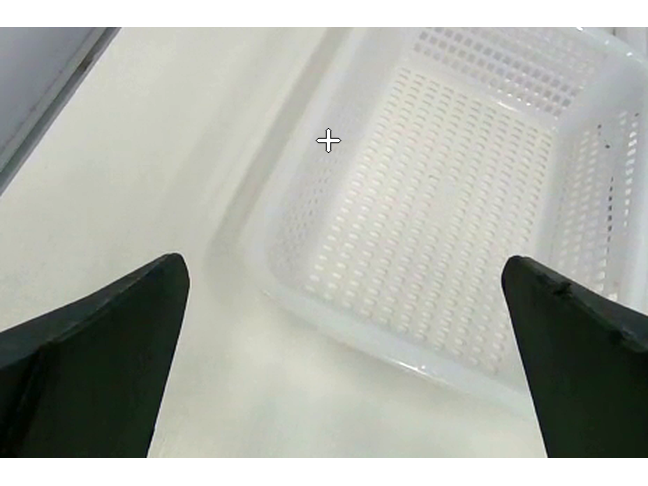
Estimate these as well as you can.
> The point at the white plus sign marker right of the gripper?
No
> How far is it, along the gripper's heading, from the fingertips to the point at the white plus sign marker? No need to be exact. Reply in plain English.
214 mm along the approach axis.
